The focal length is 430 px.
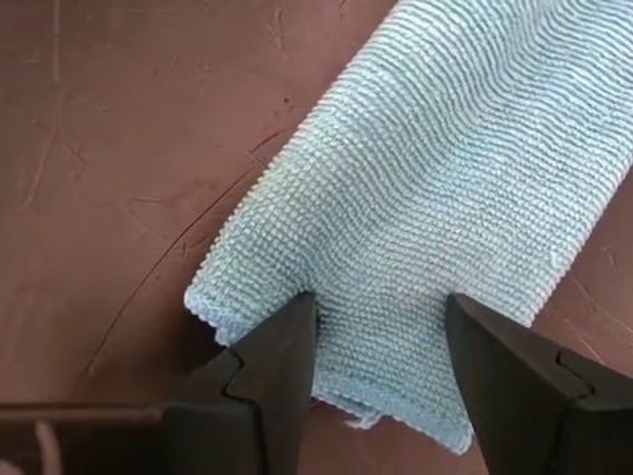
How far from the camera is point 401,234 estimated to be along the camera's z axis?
0.109 metres

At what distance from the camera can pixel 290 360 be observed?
77 mm

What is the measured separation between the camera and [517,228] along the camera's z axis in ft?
0.361

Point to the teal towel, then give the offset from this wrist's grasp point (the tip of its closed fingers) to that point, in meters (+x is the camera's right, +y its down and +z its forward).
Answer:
(472, 173), offset (0.024, -0.037, 0.002)

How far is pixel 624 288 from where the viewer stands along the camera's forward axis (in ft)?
0.405

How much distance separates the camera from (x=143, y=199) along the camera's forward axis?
10.6 cm

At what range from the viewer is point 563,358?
0.222ft

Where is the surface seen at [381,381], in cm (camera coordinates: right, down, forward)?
(1.7, 3.7, 10.8)

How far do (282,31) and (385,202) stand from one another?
0.164 ft

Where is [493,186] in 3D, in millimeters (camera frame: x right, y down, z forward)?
(47, -13, 110)

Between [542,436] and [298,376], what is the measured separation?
0.044m

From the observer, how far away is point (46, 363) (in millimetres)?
105

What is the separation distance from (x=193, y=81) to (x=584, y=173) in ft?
0.344

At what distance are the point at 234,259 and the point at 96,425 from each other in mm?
65

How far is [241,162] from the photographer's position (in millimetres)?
109
